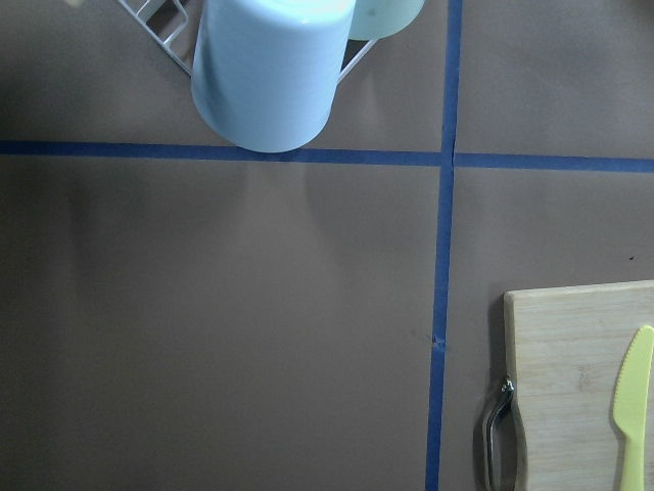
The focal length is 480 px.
Operator: Tell which is farther away: the surface at column 370, row 24 or the surface at column 590, row 462.
Options: the surface at column 370, row 24 | the surface at column 590, row 462
Robot: the surface at column 590, row 462
Operator: Tell me the distance between the camera and the surface at column 429, row 107.
Options: 104.0cm | 33.9cm | 59.3cm | 19.3cm
Robot: 33.9cm
Operator: Guess how far the surface at column 209, row 314 is from the lens.
Options: 19.4cm | 63.2cm | 35.0cm
Robot: 35.0cm
Operator: How long would a straight line from the surface at column 292, row 414 to the surface at column 619, row 50 be?
Options: 92.6cm | 57.1cm | 21.7cm | 35.2cm
Robot: 35.2cm
Operator: depth of the surface at column 292, row 414
Options: 77.8cm | 35.4cm
Robot: 35.4cm
Operator: Would you say the surface at column 619, row 50 sits under 20cm away from the camera?
Options: Yes | No
Robot: No
Operator: Compute the norm of the vector from the surface at column 209, row 314 to the surface at column 370, row 24.
Options: 2.4cm | 5.0cm | 10.6cm | 22.4cm
Robot: 22.4cm
Operator: I want to know how far the surface at column 565, row 79 is from the camera.
Options: 18.1cm | 33.6cm | 9.7cm | 5.2cm
Robot: 33.6cm
